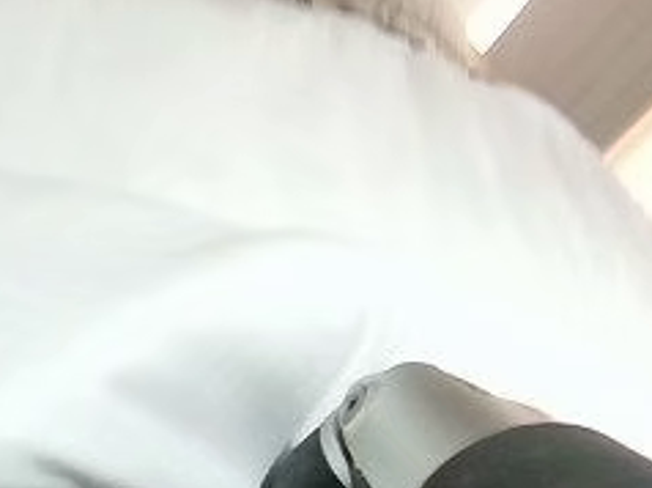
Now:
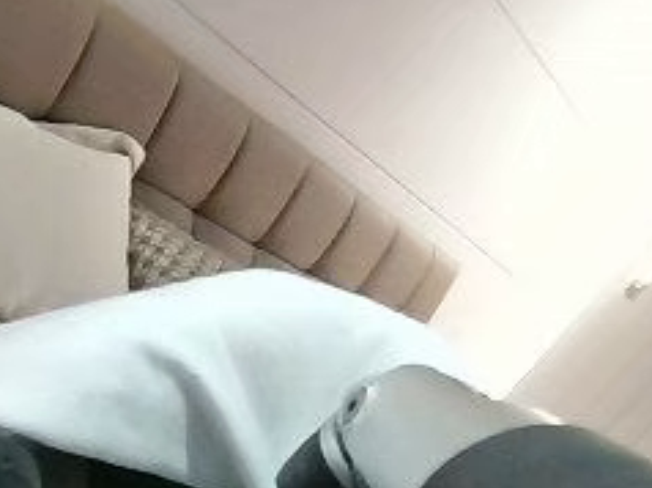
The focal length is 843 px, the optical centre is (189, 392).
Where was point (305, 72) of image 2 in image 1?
out of view
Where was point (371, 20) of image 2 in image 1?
out of view
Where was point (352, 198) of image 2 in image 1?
out of view
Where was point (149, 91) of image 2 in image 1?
out of view
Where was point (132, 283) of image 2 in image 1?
out of view
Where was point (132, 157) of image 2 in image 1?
out of view
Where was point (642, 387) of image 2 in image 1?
out of view
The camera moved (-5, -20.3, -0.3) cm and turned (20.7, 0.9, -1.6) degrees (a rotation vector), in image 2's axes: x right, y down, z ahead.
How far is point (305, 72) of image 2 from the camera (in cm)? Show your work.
Same point in image 1: out of view, so can't triangulate
Estimated depth ~ 177.8 cm
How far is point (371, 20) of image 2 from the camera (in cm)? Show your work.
Same point in image 1: out of view, so can't triangulate
Estimated depth ~ 176.1 cm
